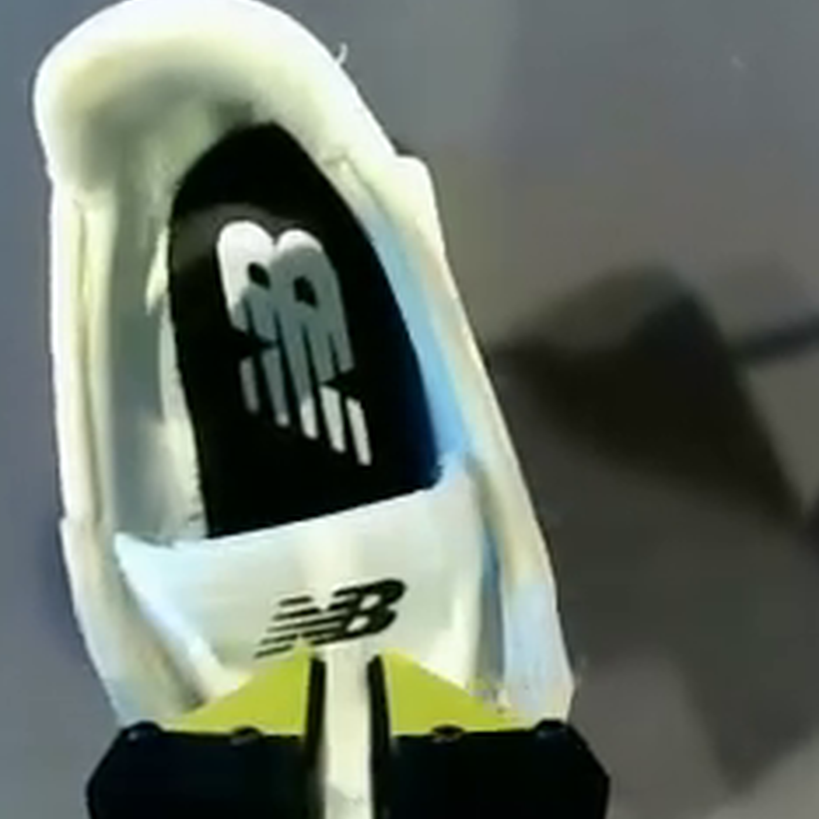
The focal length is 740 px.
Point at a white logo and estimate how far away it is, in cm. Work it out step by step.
Location: (281, 292)
Opposite edges: (271, 236), (310, 439)
Apparent size = sqrt((310 - 271)^2 + (439 - 236)^2) = 207 px
Actual size ≈ 4.8 cm
Distance from the camera = focal length * actual size / apparent size = 740 * 4.8 / 207 = 17.2 cm
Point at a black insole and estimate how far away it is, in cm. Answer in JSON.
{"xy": [299, 369], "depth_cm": 17.2}
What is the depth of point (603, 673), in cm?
20.6
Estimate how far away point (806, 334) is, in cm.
20.8
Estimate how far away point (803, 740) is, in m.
0.203
